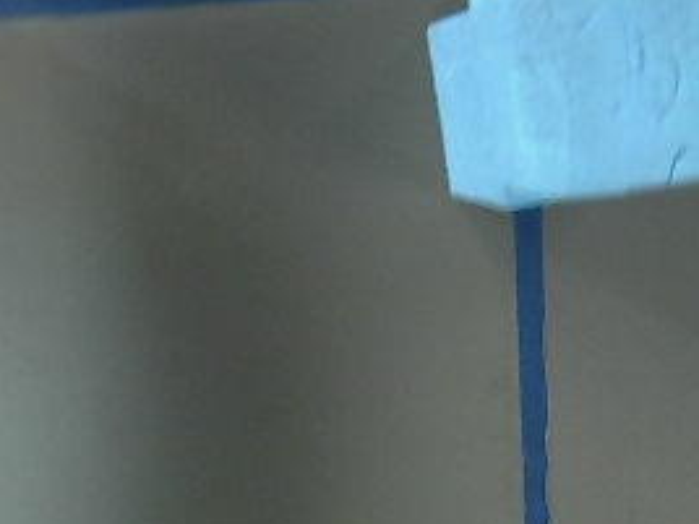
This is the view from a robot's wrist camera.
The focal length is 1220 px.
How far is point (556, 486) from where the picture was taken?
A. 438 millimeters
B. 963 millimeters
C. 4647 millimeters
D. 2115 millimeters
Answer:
A. 438 millimeters
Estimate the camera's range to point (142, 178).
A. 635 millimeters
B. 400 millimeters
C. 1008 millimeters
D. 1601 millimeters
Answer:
B. 400 millimeters
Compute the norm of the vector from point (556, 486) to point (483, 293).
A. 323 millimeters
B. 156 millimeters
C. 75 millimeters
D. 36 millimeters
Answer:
C. 75 millimeters
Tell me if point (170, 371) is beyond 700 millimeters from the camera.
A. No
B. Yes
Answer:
A. No
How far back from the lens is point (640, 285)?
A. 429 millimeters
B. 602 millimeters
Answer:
A. 429 millimeters
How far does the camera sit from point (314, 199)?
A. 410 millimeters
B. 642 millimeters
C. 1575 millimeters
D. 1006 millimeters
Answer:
A. 410 millimeters
